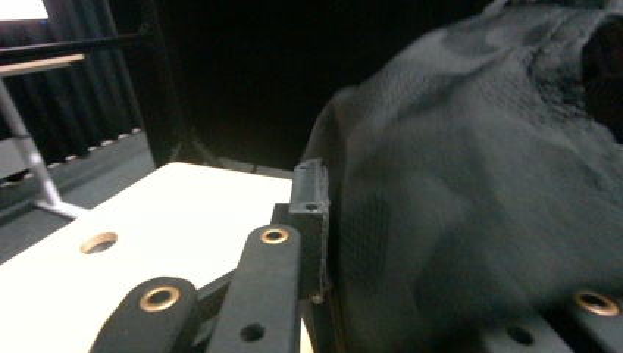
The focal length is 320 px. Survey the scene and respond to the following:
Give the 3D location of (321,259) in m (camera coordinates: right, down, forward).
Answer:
(0.002, 0.022, 0.084)

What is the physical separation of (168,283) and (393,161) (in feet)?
0.175

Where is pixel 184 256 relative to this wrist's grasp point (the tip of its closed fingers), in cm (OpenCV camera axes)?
(-18.0, 9.9, 31.3)

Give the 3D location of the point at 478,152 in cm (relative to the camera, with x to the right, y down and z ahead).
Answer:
(3.3, -0.5, 6.4)

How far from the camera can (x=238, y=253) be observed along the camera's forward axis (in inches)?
16.93

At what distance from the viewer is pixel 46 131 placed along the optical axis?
75.45 inches

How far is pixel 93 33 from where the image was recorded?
2083 millimetres

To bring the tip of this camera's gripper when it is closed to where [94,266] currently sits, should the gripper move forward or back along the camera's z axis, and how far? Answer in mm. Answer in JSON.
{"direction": "forward", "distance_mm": 299}

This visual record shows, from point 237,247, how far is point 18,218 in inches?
69.45

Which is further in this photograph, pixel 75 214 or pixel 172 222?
pixel 75 214

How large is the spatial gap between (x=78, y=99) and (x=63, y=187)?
2.058 feet

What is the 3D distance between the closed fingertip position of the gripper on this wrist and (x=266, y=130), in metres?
1.063

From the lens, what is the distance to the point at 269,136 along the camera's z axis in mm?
1154

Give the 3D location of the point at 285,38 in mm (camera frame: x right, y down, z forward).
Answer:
(-77, -410, 947)

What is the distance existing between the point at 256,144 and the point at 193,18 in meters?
0.467

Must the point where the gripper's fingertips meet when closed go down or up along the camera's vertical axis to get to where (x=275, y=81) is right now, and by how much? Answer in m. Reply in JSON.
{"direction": "up", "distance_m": 0.316}

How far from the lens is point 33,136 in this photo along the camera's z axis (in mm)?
1872

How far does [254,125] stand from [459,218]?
1.140m

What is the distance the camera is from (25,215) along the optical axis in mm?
1592

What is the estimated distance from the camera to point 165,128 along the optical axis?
1.421m

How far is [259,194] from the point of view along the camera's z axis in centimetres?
55.8

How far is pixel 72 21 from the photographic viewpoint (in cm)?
195.8

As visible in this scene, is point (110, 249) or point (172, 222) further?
point (172, 222)

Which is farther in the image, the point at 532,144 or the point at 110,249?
the point at 110,249

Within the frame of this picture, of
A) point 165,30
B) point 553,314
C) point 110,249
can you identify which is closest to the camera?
point 553,314

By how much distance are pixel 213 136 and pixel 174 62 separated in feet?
0.997

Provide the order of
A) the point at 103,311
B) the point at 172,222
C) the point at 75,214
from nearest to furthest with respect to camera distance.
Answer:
1. the point at 103,311
2. the point at 172,222
3. the point at 75,214
